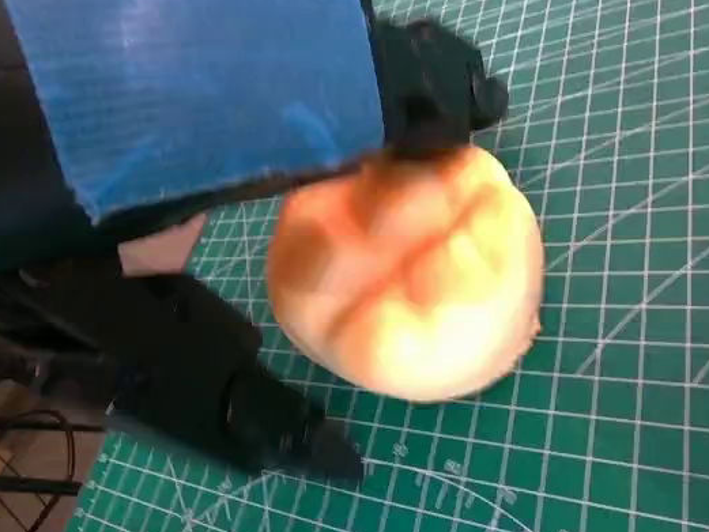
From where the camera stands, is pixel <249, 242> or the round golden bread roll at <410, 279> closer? the round golden bread roll at <410, 279>
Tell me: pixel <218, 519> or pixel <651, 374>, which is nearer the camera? pixel <651, 374>
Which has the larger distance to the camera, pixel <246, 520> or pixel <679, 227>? pixel <246, 520>
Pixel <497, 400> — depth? approximately 135 millimetres
